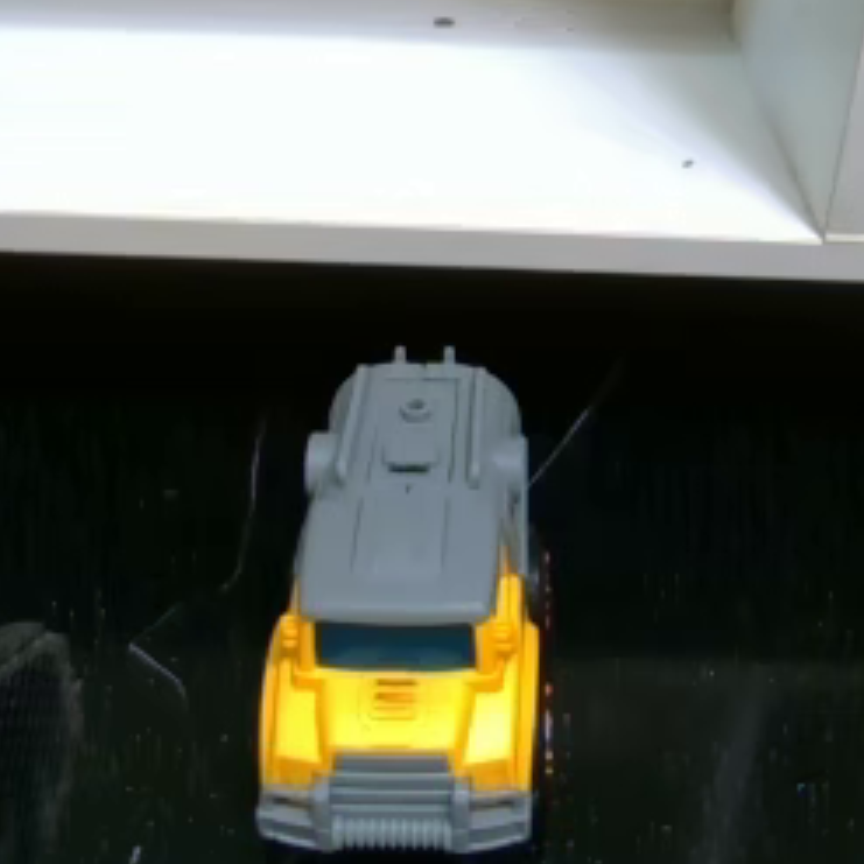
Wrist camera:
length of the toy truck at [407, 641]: 0.105 m.
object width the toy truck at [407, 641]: 0.053 m.
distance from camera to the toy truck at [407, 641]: 0.231 m.
